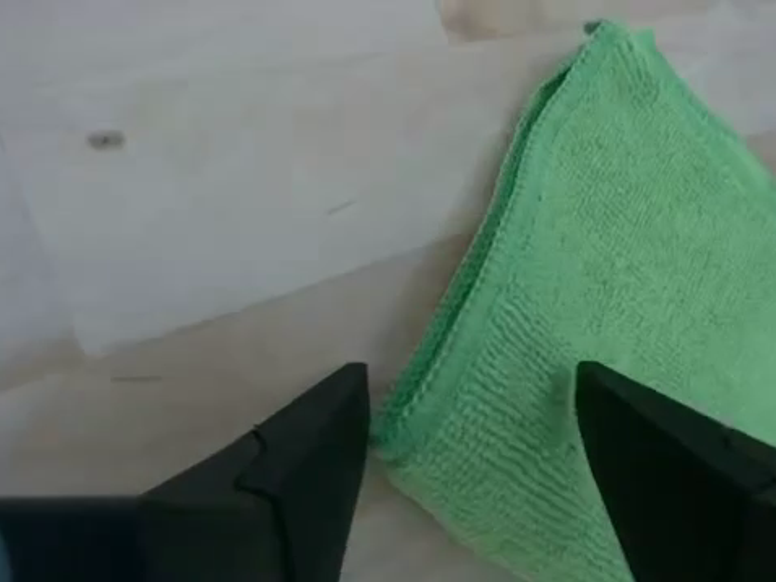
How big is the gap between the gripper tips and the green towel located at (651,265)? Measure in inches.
2.8
